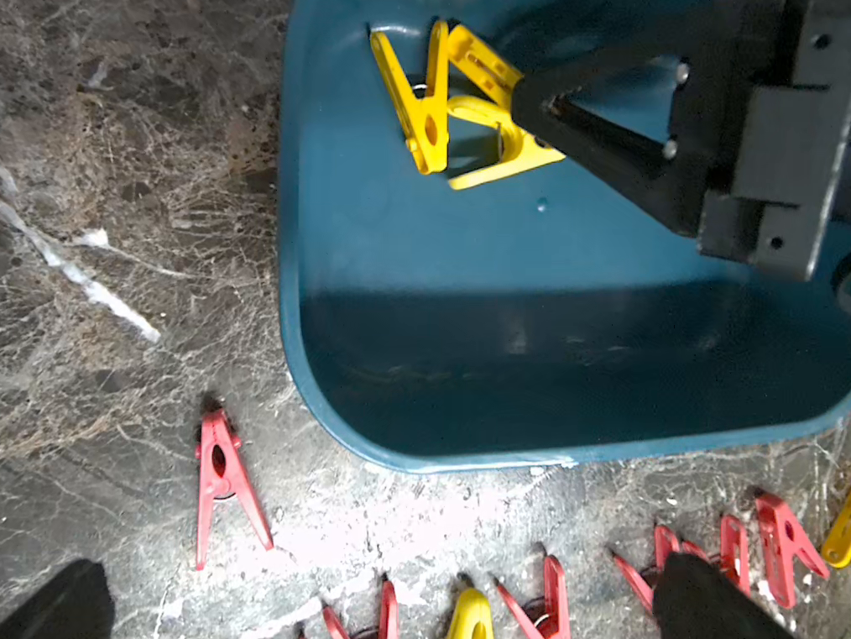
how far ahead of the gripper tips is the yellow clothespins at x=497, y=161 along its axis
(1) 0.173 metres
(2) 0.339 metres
(1) 0.173 metres
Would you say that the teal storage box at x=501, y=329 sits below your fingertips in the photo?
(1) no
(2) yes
(1) no
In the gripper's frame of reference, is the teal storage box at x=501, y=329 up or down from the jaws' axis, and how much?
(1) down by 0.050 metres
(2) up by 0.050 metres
(1) down by 0.050 metres
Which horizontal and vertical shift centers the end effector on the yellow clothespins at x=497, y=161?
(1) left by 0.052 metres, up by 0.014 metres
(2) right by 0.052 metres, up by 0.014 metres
(2) right by 0.052 metres, up by 0.014 metres
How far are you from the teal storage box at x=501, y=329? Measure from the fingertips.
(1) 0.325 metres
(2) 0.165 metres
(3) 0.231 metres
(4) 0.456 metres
(2) 0.165 metres
